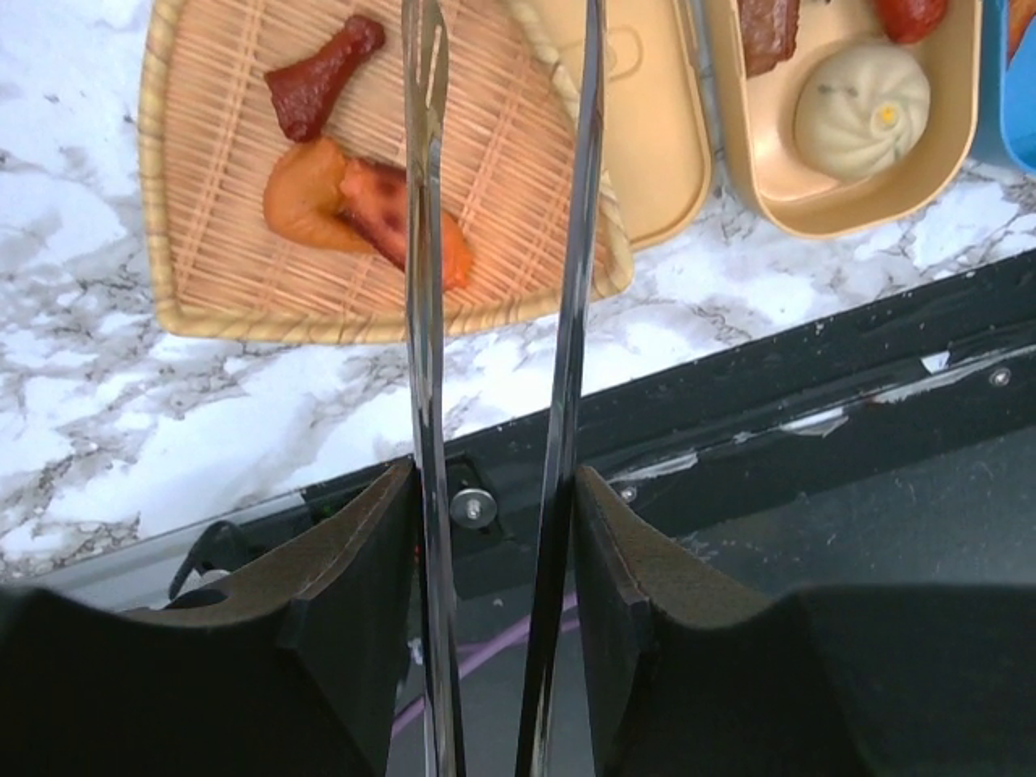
> Set the gripper width for the beige bun at (861, 101): how wide is it in millimeters? Roughly is fine.
57 millimeters
> Give me the direct distance from the tan lid at (648, 114) to the woven tray at (211, 259). (Unit: millimeters) Roughly is fine.
223 millimeters
> please estimate depth for the woven tray at (211, 259)
(Unit: millimeters) Roughly is fine.
306 millimeters
